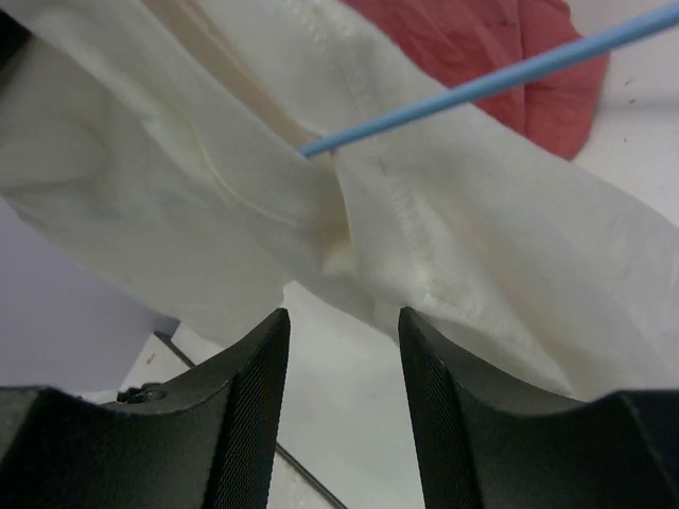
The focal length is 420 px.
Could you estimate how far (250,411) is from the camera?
0.094 meters

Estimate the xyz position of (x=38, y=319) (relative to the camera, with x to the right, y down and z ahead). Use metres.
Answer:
(-0.479, 0.091, 0.638)

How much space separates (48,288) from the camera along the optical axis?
0.638 m

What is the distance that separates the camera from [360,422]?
44.4cm

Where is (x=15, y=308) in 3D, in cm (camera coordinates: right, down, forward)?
(-49.6, 7.0, 61.5)

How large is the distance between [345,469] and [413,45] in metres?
0.424

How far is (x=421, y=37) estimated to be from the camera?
0.384 m

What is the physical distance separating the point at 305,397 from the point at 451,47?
41.3cm

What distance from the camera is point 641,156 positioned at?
0.390m

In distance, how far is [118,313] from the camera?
0.716m

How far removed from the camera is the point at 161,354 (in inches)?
28.23

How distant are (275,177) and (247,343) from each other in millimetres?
63

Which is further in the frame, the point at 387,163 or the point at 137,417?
the point at 387,163

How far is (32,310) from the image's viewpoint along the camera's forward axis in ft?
2.066

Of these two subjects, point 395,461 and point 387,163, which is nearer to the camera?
point 387,163

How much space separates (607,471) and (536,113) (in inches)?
18.68

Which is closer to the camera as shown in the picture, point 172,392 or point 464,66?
point 172,392
